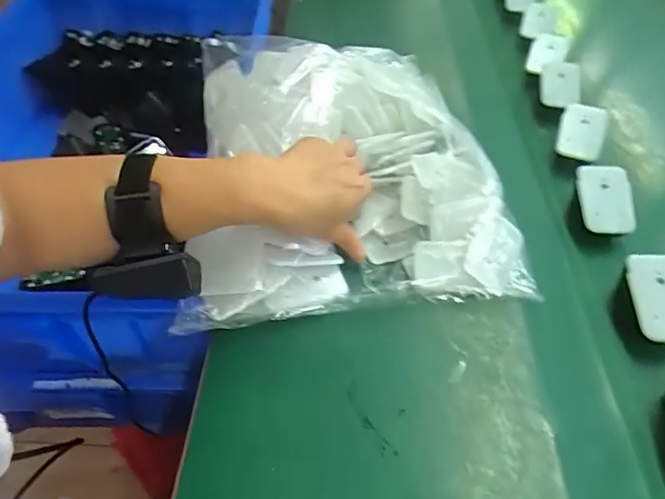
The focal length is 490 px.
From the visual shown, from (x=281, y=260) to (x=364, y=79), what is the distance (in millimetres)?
221

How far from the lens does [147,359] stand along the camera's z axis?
1.518 ft

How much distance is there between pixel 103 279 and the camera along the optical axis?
0.344 meters

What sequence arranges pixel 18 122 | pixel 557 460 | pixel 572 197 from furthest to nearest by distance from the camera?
1. pixel 18 122
2. pixel 572 197
3. pixel 557 460

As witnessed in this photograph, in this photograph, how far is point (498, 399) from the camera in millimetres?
348

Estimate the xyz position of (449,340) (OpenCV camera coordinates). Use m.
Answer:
(0.090, 0.070, 0.377)

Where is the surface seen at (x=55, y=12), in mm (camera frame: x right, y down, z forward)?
(-414, -354, 734)

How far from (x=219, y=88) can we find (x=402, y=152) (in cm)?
22.1

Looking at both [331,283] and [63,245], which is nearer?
[63,245]

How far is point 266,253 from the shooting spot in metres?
0.383

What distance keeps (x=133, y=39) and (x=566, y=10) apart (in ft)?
2.048

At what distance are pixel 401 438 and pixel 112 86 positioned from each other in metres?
0.644

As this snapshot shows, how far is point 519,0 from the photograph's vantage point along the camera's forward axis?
69.7 cm

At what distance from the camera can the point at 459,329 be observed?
38.5cm

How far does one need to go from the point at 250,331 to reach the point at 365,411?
10.2cm

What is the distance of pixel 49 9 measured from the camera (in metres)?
0.729

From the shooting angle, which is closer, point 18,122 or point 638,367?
point 638,367

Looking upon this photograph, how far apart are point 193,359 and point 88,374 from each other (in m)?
0.104

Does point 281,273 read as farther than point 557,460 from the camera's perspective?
Yes

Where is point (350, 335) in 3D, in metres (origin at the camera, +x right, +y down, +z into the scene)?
(0.014, 0.066, 0.375)

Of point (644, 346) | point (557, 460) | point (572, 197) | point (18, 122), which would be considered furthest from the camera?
point (18, 122)

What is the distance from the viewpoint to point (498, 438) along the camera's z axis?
13.01 inches

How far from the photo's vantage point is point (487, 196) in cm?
41.5
